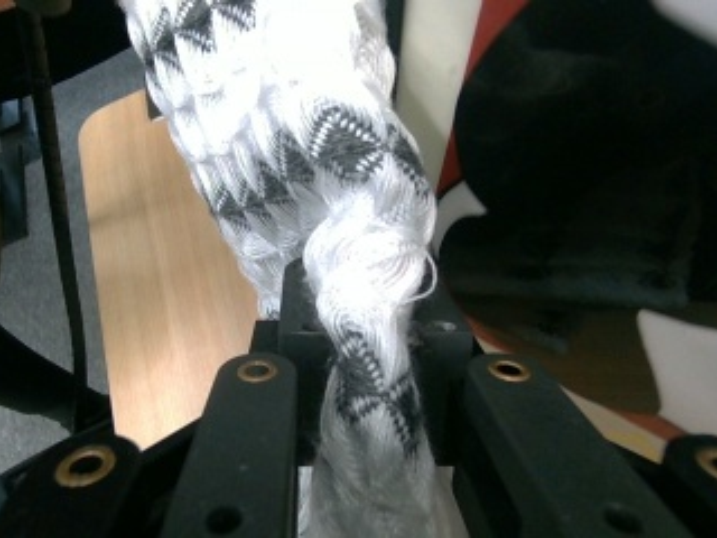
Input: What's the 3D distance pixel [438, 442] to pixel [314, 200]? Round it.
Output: Approx. 5 centimeters.
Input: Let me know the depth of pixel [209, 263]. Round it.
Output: Approx. 31 centimeters.
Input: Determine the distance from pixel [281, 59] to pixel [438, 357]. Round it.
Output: Approx. 6 centimeters.
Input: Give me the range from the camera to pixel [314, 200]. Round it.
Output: Approx. 9 centimeters.
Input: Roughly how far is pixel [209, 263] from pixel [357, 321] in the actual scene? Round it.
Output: Approx. 26 centimeters.
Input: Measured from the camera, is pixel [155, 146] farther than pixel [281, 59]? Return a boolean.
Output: True
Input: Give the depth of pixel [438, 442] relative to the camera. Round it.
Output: Approx. 8 centimeters.
